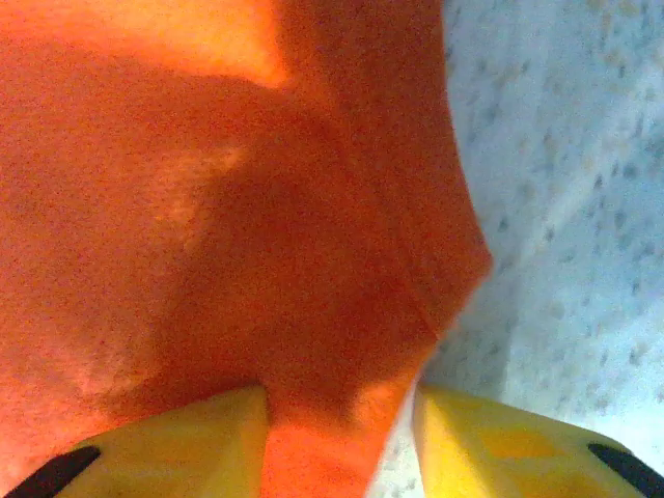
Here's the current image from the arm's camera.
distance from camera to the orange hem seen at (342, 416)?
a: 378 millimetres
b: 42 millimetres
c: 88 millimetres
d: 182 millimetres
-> c
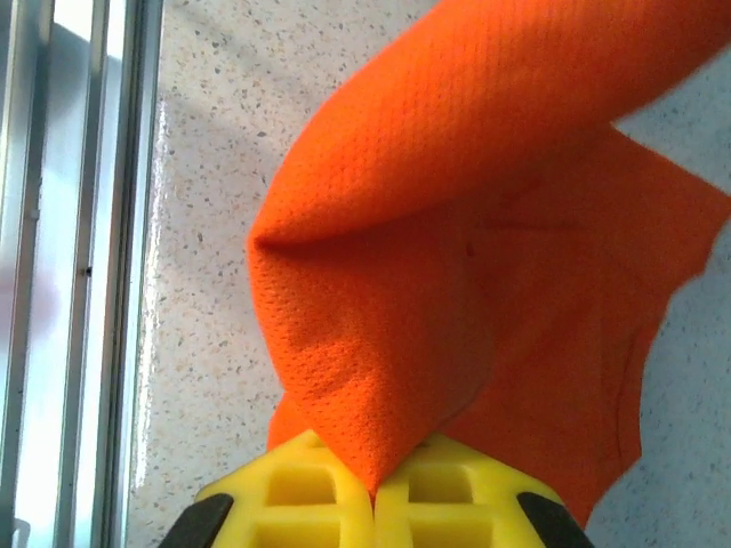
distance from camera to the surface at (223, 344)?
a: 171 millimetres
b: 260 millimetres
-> b
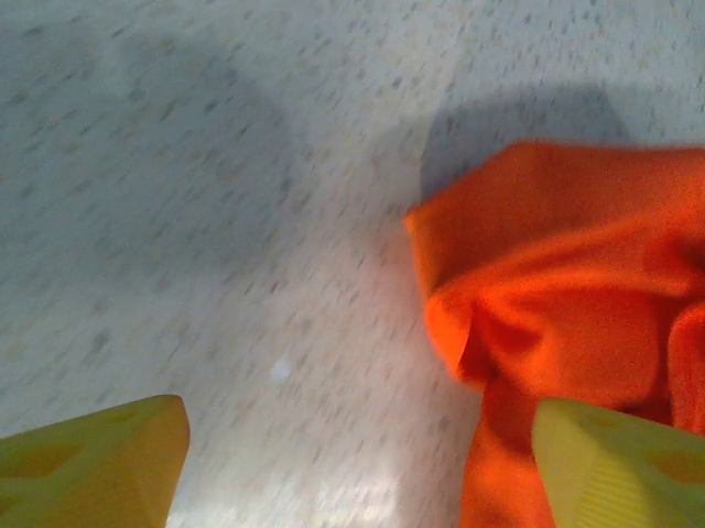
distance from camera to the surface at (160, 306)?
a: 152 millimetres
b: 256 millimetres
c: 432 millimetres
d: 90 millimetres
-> a
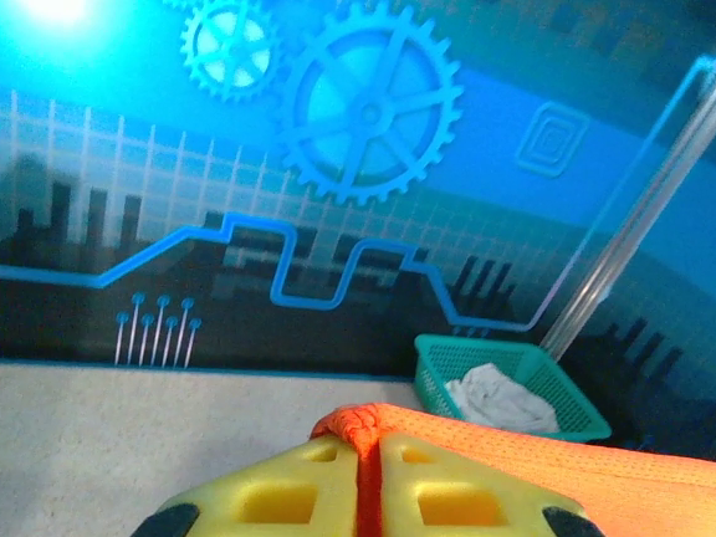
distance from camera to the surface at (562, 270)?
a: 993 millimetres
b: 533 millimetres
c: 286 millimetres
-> a
